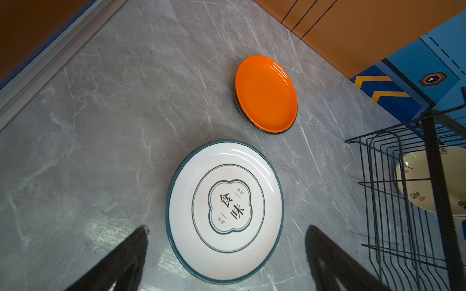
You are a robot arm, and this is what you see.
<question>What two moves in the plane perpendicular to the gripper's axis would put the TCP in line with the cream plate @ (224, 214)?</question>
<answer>0.2 cm to the left and 10.8 cm down</answer>
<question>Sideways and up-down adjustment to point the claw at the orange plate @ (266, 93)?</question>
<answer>8.6 cm to the right and 2.1 cm up</answer>
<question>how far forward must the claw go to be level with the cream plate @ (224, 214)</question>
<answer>10.8 cm</answer>
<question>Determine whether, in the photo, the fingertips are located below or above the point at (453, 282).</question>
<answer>above</answer>
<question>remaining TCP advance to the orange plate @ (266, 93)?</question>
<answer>28.8 cm</answer>
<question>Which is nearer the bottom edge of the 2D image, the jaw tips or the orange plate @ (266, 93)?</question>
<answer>the jaw tips</answer>
